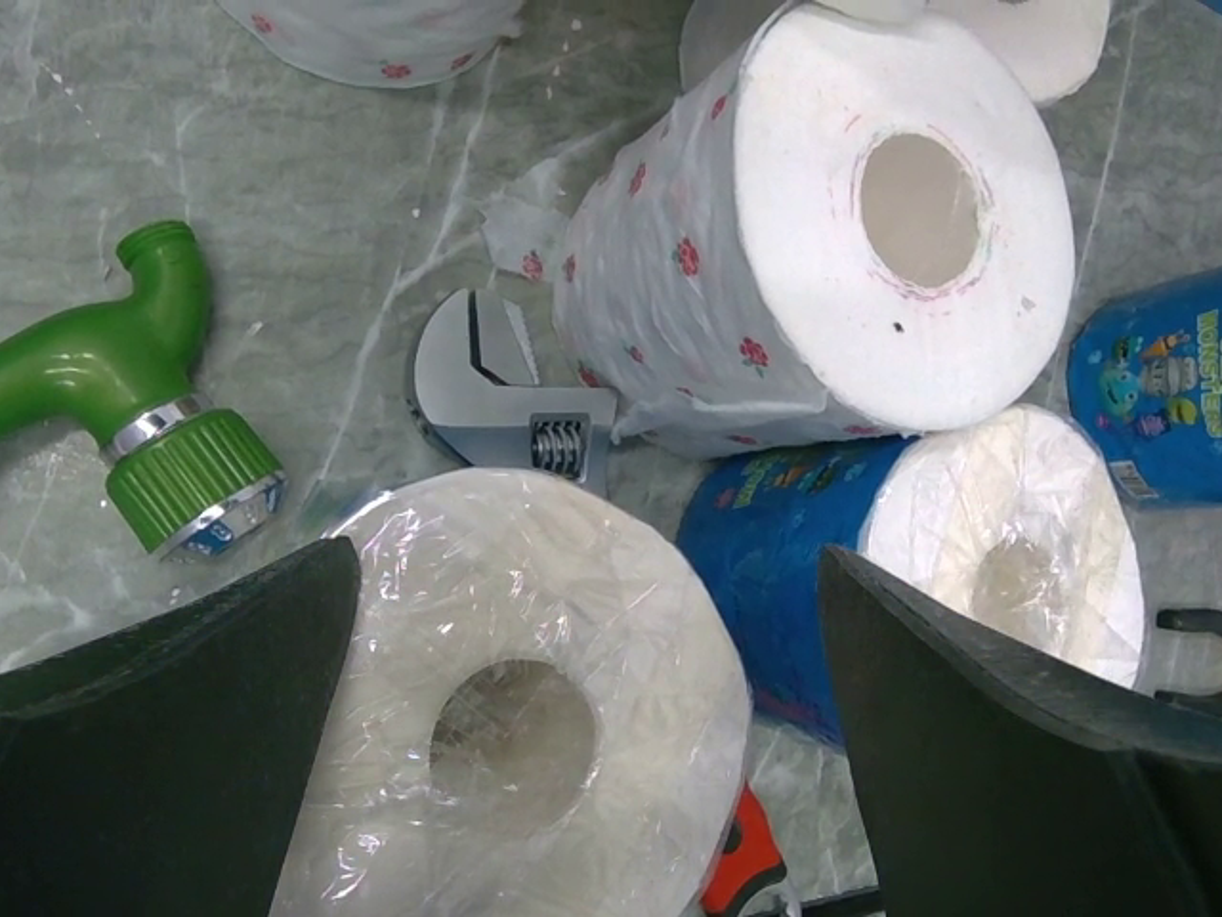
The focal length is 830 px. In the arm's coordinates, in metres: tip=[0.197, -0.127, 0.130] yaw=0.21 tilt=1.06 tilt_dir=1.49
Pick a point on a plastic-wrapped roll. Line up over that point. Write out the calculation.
Plastic-wrapped roll: pixel (516, 707)
Spot straight below the gripper: (541, 558)
Error right in the picture: about -0.004 m
Error up in the picture: about -0.029 m
Picture right, in the arm's axes = (cos(yaw), sin(yaw)) = (cos(0.21), sin(0.21)) = (0.978, 0.208)
Picture up, in the arm's axes = (-sin(yaw), cos(yaw)) = (-0.208, 0.978)
Move = error right * picture right + error up * picture up = -0.004 * (0.978, 0.208) + (-0.029) * (-0.208, 0.978) = (0.002, -0.029) m
Goal = tip + move = (0.197, -0.127) + (0.002, -0.029) = (0.199, -0.156) m
Length of the move = sqrt(0.002^2 + (-0.029)^2) = 0.029 m
Lined up to begin with (within 0.02 m)? 0.029 >= 0.02, so no
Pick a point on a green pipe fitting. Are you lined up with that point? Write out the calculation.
Green pipe fitting: pixel (58, 383)
Spot straight below the gripper: (541, 558)
Error right in the picture: about -0.096 m
Error up in the picture: about 0.041 m
Picture right, in the arm's axes = (cos(yaw), sin(yaw)) = (cos(0.21), sin(0.21)) = (0.978, 0.208)
Picture up, in the arm's axes = (-sin(yaw), cos(yaw)) = (-0.208, 0.978)
Move = error right * picture right + error up * picture up = -0.096 * (0.978, 0.208) + 0.041 * (-0.208, 0.978) = (-0.102, 0.020) m
Goal = tip + move = (0.197, -0.127) + (-0.102, 0.020) = (0.095, -0.107) m
Length of the move = sqrt((-0.102)^2 + 0.020^2) = 0.104 m
Lined up (within 0.02 m)? 0.104 >= 0.02, so no
